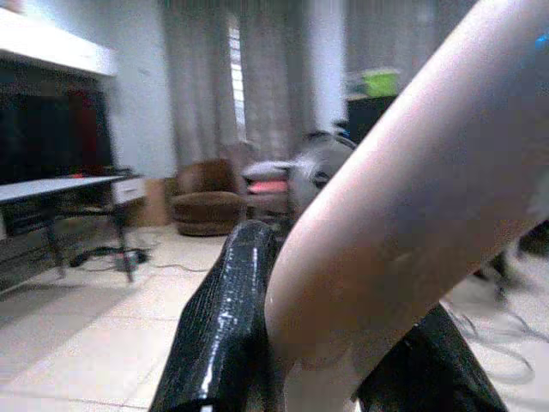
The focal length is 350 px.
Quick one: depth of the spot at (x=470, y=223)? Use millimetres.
62 millimeters.

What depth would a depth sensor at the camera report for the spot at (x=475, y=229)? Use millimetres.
63 millimeters.

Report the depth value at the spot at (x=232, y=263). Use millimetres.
72 millimeters.

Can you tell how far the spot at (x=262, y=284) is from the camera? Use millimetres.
68 millimeters.

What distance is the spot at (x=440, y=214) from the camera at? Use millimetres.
61 millimeters.

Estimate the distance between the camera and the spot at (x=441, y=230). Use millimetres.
63 millimeters.

